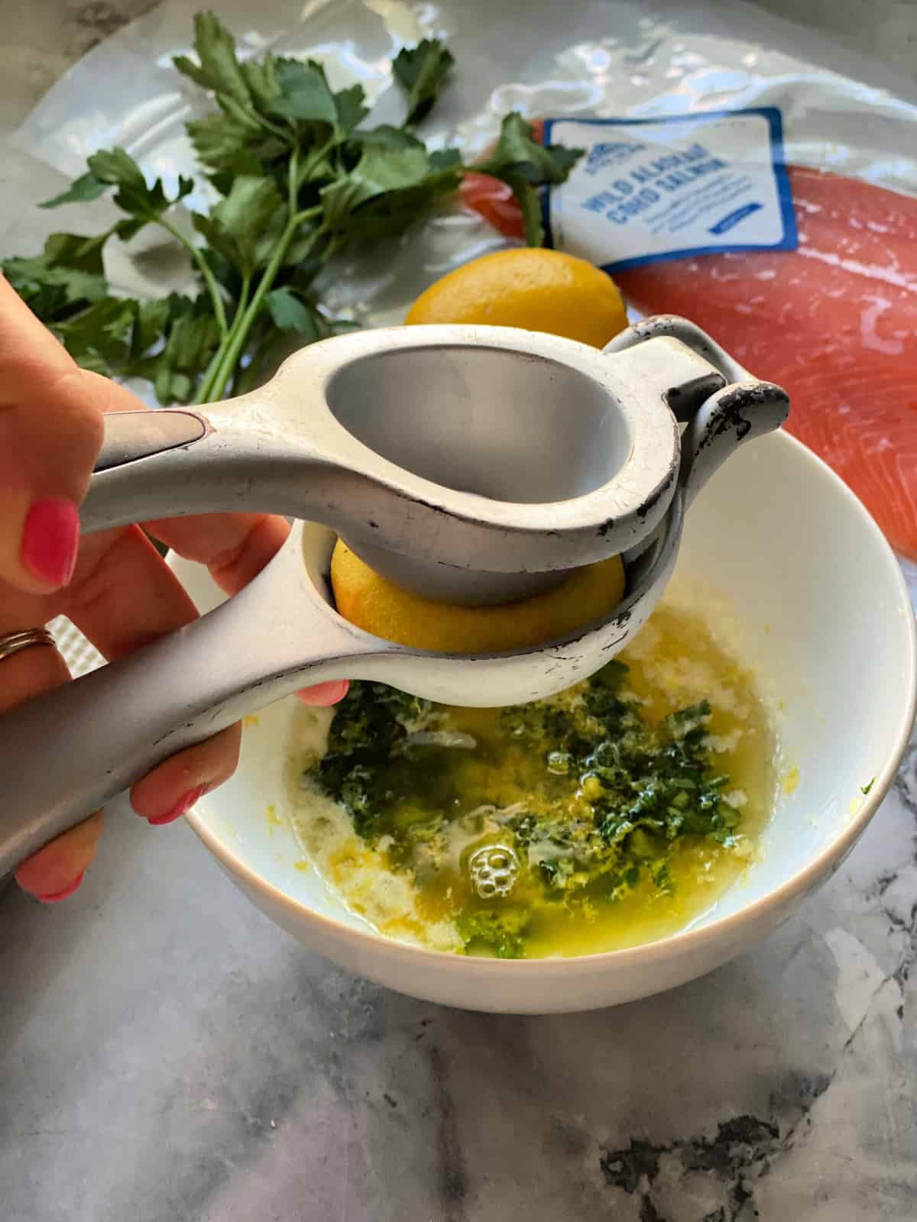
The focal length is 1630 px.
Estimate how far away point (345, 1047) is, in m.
0.36
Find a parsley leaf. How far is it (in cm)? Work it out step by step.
Position in the image: (527, 169)
Endpoints: (513, 110), (543, 241)
Apparent span = √((543 − 513)² + (241 − 110)²) = 134 px
Physical span ≈ 4.2 cm
Distance from the camera = focal length × physical span ÷ apparent span = 1630 × 4.2 ÷ 134 = 51.1 cm
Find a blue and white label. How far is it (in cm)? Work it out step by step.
Position in the image: (672, 187)
Endpoints: (544, 199), (786, 177)
Apparent span = √((786 − 544)² + (199 − 177)²) = 243 px
Physical span ≈ 8.0 cm
Distance from the camera = focal length × physical span ÷ apparent span = 1630 × 8.0 ÷ 243 = 53.7 cm
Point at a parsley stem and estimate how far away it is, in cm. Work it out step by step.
Position in the image: (254, 305)
Endpoints: (208, 397), (318, 205)
Apparent span = √((318 − 208)² + (397 − 205)²) = 221 px
Physical span ≈ 6.6 cm
Distance from the camera = focal length × physical span ÷ apparent span = 1630 × 6.6 ÷ 221 = 48.7 cm
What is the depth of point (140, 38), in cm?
59.0
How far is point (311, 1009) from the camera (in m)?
0.36
